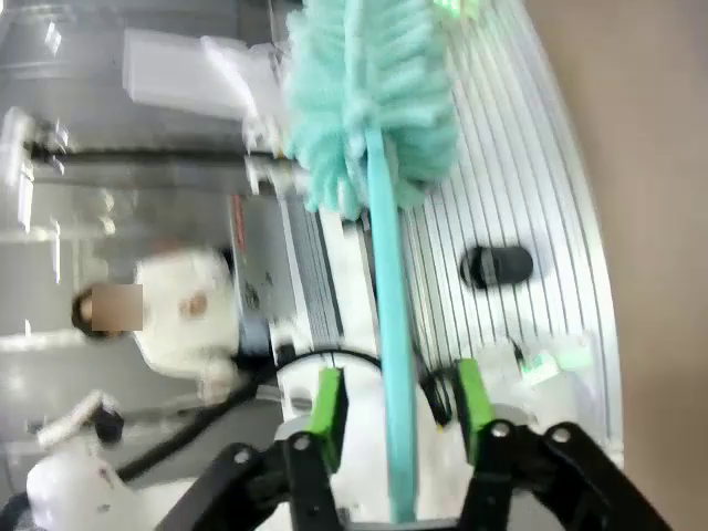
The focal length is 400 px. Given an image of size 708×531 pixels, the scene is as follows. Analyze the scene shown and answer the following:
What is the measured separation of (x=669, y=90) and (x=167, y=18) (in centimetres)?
399.0

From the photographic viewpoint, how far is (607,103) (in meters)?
0.343

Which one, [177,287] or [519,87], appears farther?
[177,287]

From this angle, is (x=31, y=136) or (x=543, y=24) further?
(x=543, y=24)

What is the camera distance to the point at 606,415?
475 millimetres

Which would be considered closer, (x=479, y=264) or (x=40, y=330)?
(x=479, y=264)

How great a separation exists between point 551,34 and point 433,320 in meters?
0.546

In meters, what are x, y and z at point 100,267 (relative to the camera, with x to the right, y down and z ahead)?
(-1.624, -0.058, 2.324)

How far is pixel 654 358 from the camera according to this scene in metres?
0.326

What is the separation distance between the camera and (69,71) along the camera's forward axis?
239.1cm

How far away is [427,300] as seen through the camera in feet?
2.557

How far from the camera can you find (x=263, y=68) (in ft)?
2.810

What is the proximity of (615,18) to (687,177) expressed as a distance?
192 millimetres

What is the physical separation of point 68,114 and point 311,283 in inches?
107.51

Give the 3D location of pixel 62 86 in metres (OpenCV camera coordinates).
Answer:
(-2.232, -1.489, 2.354)

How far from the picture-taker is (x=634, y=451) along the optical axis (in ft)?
1.104

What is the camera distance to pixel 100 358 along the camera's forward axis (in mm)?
2187

